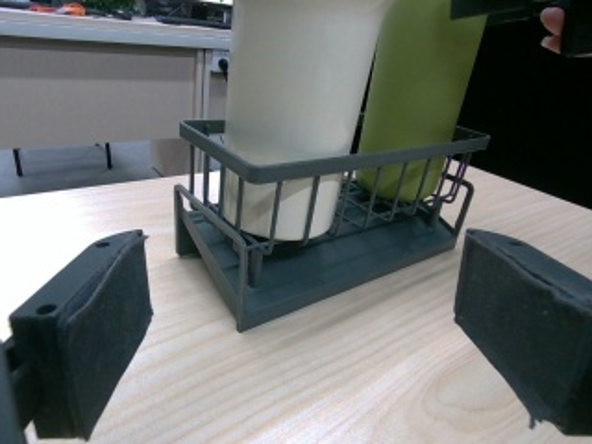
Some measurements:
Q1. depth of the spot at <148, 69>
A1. approximately 55.9 inches

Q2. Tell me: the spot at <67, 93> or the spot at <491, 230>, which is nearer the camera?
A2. the spot at <491, 230>

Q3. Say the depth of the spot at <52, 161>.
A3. approximately 79.3 inches

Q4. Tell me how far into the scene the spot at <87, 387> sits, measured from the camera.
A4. approximately 2.7 inches

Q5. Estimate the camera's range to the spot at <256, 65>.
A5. approximately 8.1 inches

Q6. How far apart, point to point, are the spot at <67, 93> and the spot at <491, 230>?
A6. approximately 53.8 inches

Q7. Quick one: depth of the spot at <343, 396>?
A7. approximately 8.3 inches

